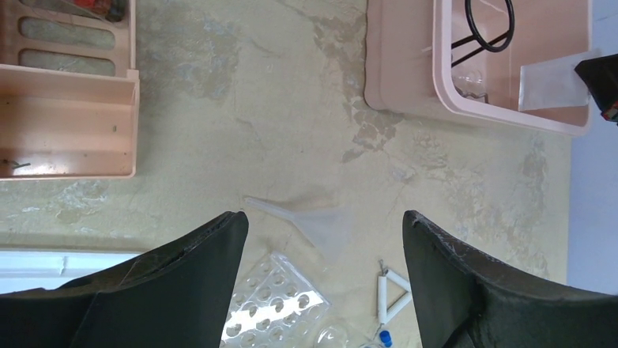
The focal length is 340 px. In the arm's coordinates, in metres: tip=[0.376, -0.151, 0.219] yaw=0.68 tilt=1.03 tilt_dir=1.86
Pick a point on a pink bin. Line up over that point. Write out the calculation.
Pink bin: at (417, 23)
Where the gripper would land: (213, 201)
Gap right in the image ≈ 0.152 m
Gap up in the image ≈ 0.169 m
Image right, in the arm's axes = (cos(yaw), sin(yaw)) = (cos(0.68), sin(0.68)) = (0.778, 0.629)
Image up, in the arm's axes = (-sin(yaw), cos(yaw)) = (-0.629, 0.778)
Move = gap right × image right + gap up × image up = 0.152 × (0.778, 0.629) + 0.169 × (-0.629, 0.778) = (0.012, 0.227) m
Goal = tip + move = (0.376, -0.151) + (0.012, 0.227) = (0.388, 0.076) m
Distance to move = √(0.012² + 0.227²) = 0.227 m
Lined up to begin with (within 0.02 m)? 0.227 ≥ 0.02, so no
